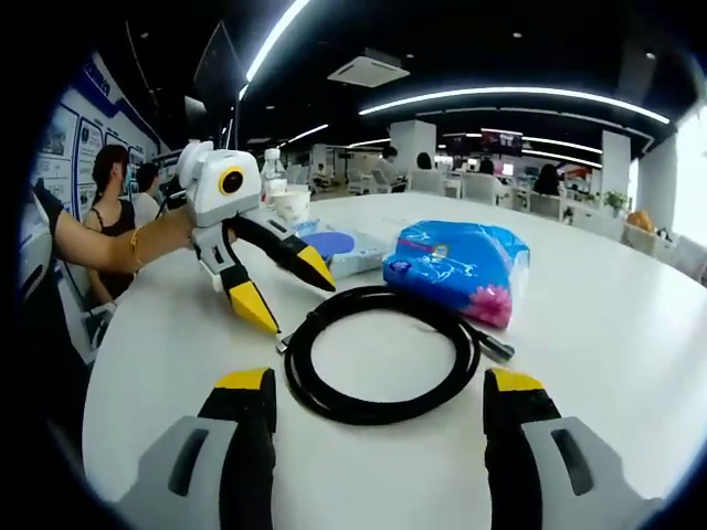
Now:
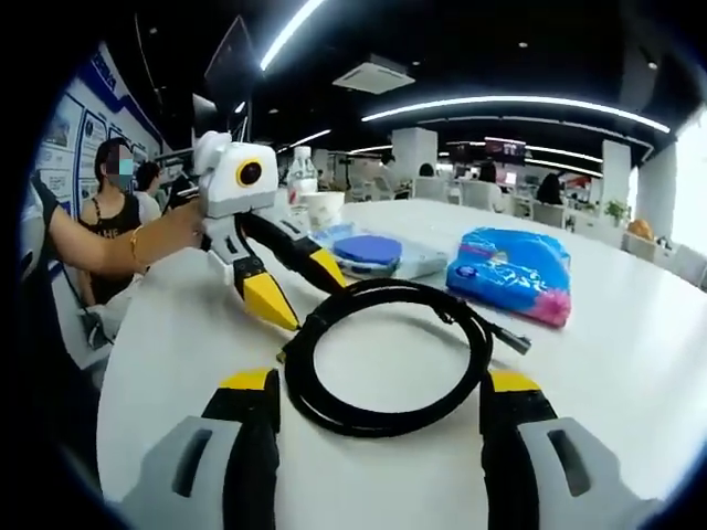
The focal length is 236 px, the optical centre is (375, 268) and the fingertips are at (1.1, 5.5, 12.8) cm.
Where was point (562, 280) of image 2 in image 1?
[504, 276]
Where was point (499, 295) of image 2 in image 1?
[433, 292]
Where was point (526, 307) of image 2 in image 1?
[462, 305]
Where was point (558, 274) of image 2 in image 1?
[500, 269]
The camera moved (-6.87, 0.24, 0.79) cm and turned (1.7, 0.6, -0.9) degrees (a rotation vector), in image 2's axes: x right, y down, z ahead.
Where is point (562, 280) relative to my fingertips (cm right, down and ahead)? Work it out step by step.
In image 1: (504, 276)
Lens distortion: too large to triangulate
Depth by eye ≈ 16.8 cm
Right of the camera ≈ 17.5 cm
Down from the camera ≈ 1.1 cm
Offset = (right, down, depth) - fingertips = (17.5, 1.1, 16.8) - (1.1, 5.5, 12.8) = (16.4, -4.4, 4.0) cm
Between the fingers? no
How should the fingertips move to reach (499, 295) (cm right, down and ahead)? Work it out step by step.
In image 1: (433, 292)
Lens distortion: too large to triangulate
Depth by eye ≈ 20.3 cm
Right of the camera ≈ 12.0 cm
Down from the camera ≈ 2.6 cm
Offset = (right, down, depth) - fingertips = (12.0, 2.6, 20.3) - (1.1, 5.5, 12.8) = (10.9, -2.9, 7.5) cm
Between the fingers? no
